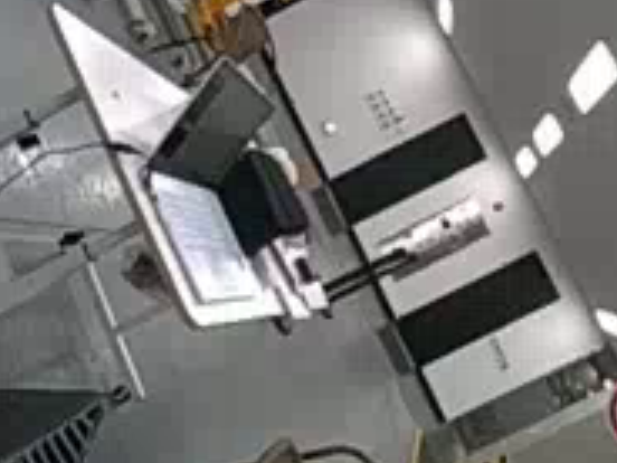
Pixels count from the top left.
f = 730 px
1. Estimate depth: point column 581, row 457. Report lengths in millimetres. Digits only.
7495
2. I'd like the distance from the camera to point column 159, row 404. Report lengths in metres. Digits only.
2.773
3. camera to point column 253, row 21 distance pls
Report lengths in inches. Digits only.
187.2
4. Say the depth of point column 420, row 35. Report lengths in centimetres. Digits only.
911.9
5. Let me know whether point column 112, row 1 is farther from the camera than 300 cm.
Yep
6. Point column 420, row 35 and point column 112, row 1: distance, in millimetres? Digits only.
5530
